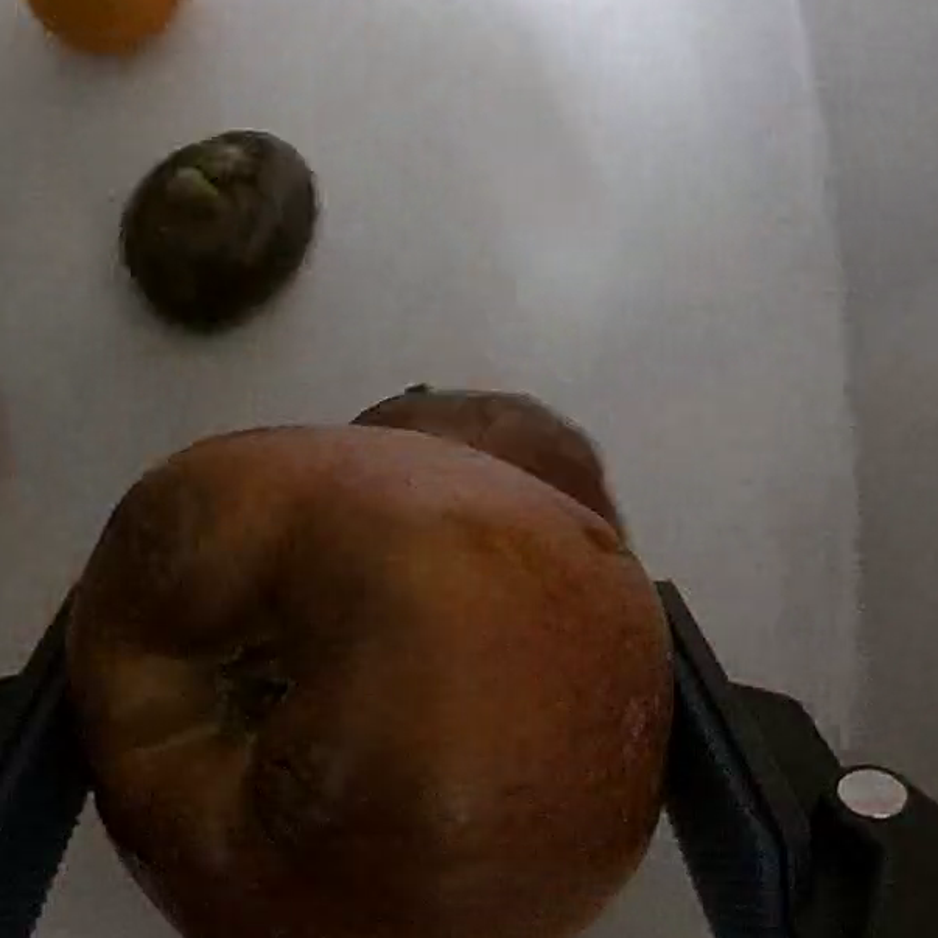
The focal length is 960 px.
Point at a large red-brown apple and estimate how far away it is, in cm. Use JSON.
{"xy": [369, 733], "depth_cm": 7.3}
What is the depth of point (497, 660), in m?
0.077
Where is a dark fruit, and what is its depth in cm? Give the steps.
Position in the image: (221, 227)
Opposite edges: (138, 295), (303, 157)
Span in pixels = √((303 − 138)² + (295 − 157)²) = 215 px
Physical span ≈ 4.3 cm
Depth = focal length × physical span / span in pixels = 960 × 4.3 / 215 = 19.2 cm
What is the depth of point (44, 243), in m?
0.203
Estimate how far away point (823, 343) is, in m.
0.191
